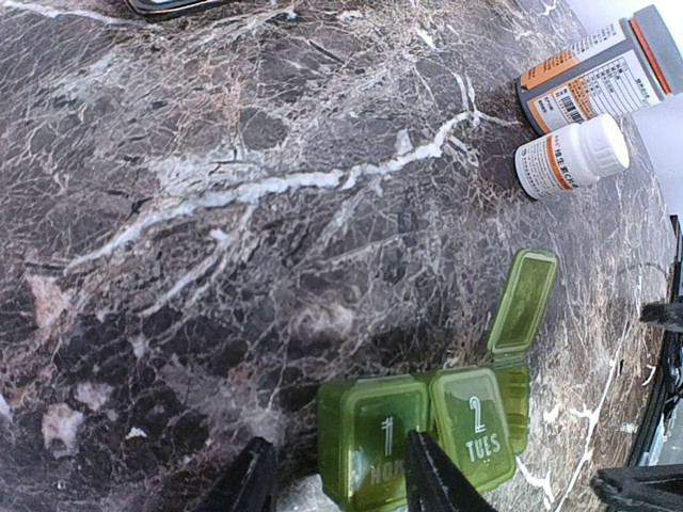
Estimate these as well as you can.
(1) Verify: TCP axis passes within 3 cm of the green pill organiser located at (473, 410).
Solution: No
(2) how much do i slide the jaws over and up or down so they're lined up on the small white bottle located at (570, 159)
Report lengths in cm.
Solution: Right: 11 cm and up: 7 cm
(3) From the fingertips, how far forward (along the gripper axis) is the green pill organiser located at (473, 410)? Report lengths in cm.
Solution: 1 cm
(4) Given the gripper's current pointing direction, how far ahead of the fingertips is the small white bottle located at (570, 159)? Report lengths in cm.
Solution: 9 cm
